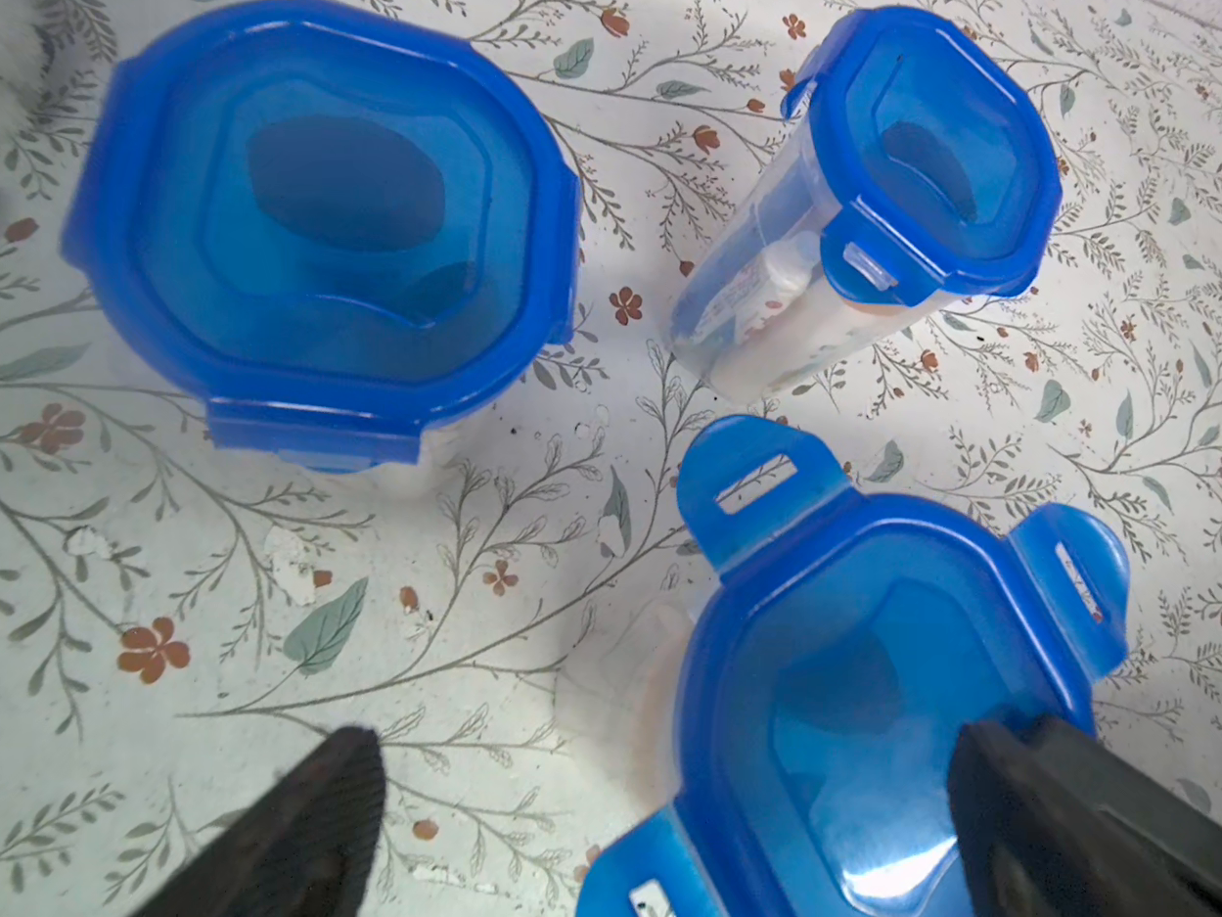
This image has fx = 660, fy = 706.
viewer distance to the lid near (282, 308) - 12.0 cm
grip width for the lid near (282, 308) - 8.6 cm
